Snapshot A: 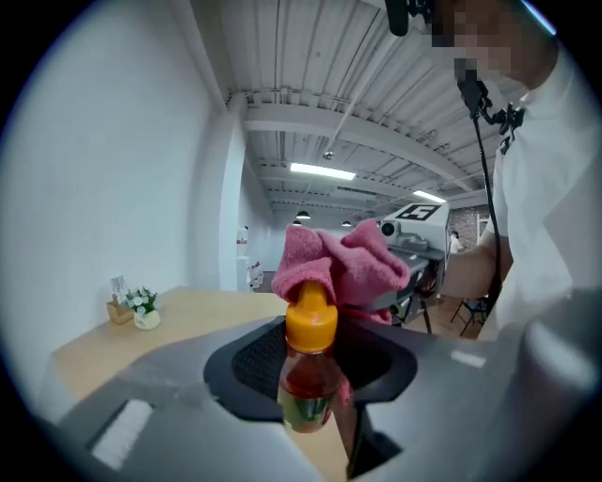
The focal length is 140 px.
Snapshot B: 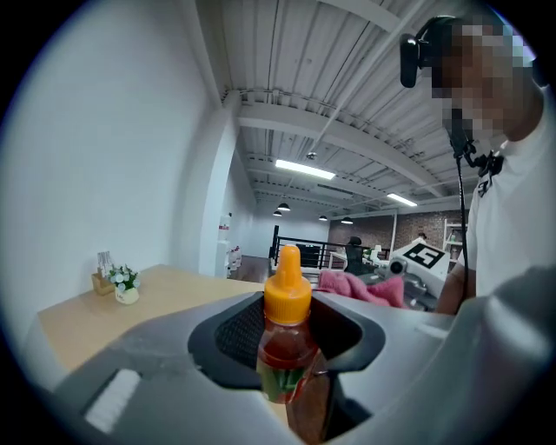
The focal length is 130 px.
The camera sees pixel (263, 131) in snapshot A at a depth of 2.01m.
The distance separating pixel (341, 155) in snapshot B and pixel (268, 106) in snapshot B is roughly 1.83m.
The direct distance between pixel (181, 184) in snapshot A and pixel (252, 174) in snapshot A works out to 2.23m.
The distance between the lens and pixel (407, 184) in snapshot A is 3.50m.
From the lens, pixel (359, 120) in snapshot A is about 1.59m away.
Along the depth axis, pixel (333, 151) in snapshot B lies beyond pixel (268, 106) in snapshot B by 0.95m.
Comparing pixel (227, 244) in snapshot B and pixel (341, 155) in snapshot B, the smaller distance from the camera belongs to pixel (227, 244) in snapshot B.
